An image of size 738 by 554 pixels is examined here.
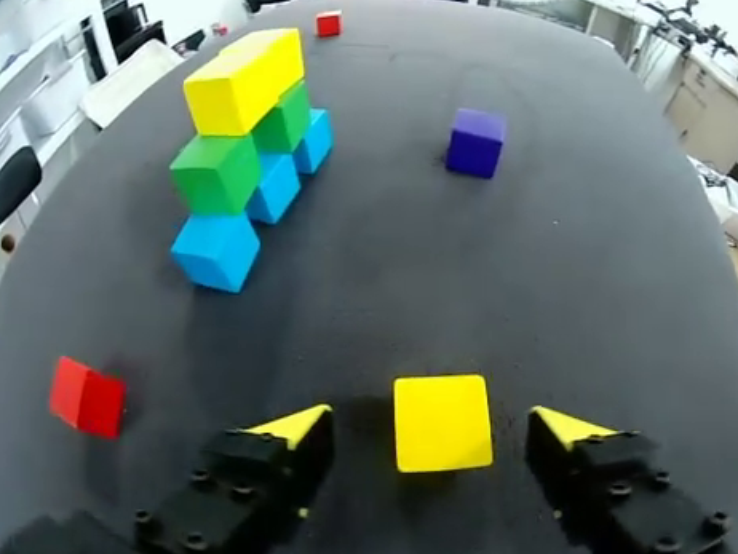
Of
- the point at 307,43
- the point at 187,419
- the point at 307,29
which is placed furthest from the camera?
the point at 307,29

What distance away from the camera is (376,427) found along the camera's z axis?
0.416ft

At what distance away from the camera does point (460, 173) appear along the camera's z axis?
20.0 cm

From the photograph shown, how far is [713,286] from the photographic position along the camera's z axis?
0.468ft

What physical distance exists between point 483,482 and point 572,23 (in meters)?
2.932

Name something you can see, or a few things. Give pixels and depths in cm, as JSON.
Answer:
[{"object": "loose yellow cube", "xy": [441, 420], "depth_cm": 9.5}, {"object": "purple cube", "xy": [476, 139], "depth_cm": 17.7}]

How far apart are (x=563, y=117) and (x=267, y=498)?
1.085 ft

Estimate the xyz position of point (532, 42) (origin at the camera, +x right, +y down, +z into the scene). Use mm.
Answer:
(221, -353, 364)

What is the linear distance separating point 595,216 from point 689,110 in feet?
6.292

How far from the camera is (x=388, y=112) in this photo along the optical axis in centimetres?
24.3

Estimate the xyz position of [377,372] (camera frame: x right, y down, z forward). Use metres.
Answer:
(0.003, 0.041, 0.139)

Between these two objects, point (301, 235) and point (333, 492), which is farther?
point (301, 235)

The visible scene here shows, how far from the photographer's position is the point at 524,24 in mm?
421

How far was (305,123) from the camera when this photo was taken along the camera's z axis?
0.175 m

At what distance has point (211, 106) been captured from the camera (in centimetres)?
12.3

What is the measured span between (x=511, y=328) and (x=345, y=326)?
7.7 cm

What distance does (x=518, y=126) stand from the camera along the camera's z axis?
0.757ft

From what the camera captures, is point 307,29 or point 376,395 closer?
point 376,395
